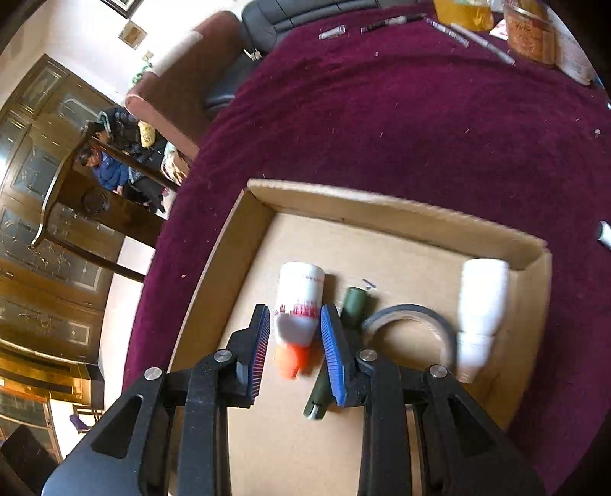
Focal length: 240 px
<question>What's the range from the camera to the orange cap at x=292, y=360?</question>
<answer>12.5 cm</answer>
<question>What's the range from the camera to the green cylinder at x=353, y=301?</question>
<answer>12.7 cm</answer>
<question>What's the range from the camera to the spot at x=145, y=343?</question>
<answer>22.8 cm</answer>
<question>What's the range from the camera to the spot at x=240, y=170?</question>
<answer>24.0 cm</answer>
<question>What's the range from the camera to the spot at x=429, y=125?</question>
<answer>15.1 cm</answer>
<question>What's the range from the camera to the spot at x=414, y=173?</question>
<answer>14.7 cm</answer>
